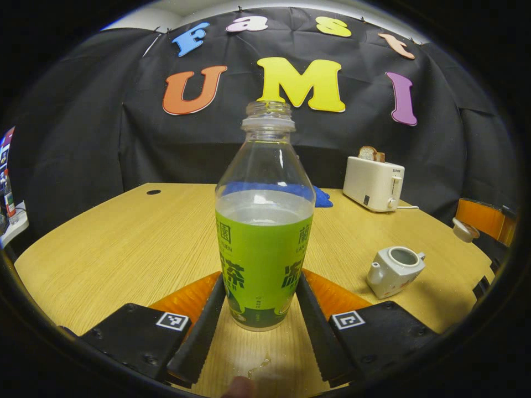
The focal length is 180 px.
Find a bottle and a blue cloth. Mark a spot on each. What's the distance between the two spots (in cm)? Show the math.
Bottle: pixel (265, 195), depth ≈ 8.4 cm
Blue cloth: pixel (233, 187), depth ≈ 8.8 cm
Difference across the image ≈ 1.7 cm
Depth difference = 8.8 - 8.4 = 0.4 cm
Total distance = √(difference across the image² + depth difference²) = √(1.7² + 0.4²) = 1.7 cm
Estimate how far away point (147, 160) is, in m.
0.656
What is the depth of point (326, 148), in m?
0.562
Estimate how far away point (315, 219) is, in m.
0.371
